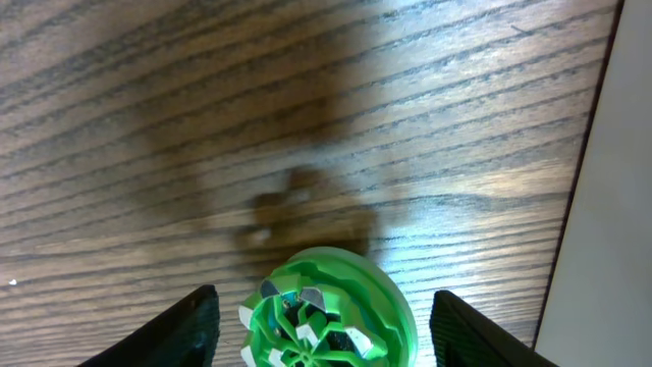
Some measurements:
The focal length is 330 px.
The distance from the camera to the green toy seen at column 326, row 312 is 9 cm.
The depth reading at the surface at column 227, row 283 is 12 cm.
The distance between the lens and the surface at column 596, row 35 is 9 cm.
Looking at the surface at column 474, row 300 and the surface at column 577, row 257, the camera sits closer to the surface at column 577, row 257.
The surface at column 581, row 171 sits 10 cm from the camera.
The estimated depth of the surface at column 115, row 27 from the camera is 8 cm.
